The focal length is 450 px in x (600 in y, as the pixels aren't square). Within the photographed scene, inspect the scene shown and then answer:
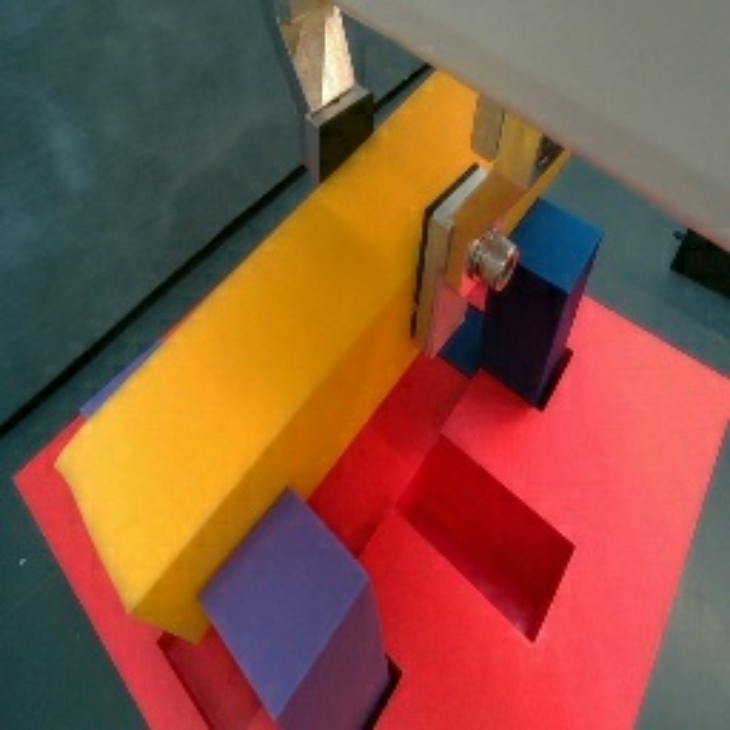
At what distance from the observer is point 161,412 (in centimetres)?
9.7

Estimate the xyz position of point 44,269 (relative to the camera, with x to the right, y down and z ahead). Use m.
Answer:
(-0.202, -0.048, 0.286)

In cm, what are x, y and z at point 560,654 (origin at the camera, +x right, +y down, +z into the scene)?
(6.9, 7.3, 15.0)

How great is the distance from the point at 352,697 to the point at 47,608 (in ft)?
0.601

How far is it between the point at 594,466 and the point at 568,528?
0.026 m

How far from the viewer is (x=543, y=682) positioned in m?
0.146

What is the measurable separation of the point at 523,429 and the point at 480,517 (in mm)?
36

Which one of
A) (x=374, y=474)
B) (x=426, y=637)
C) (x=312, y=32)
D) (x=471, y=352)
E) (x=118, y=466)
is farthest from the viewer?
(x=471, y=352)

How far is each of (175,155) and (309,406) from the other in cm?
28.6

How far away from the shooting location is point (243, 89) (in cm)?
35.8

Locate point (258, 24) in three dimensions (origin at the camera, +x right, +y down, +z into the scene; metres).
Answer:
(-0.081, -0.214, 0.367)

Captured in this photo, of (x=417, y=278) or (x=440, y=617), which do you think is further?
(x=440, y=617)

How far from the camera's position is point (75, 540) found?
17.9 centimetres

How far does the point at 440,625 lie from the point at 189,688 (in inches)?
3.59

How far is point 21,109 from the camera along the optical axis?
0.282m

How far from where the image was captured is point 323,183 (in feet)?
0.430

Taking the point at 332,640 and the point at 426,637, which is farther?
the point at 426,637

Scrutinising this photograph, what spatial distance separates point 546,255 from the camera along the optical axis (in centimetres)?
16.4

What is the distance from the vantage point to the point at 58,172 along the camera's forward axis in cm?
29.1

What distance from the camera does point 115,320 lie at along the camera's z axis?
306 millimetres

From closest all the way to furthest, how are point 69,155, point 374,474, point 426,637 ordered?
1. point 426,637
2. point 374,474
3. point 69,155

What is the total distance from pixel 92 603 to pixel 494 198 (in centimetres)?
17.5
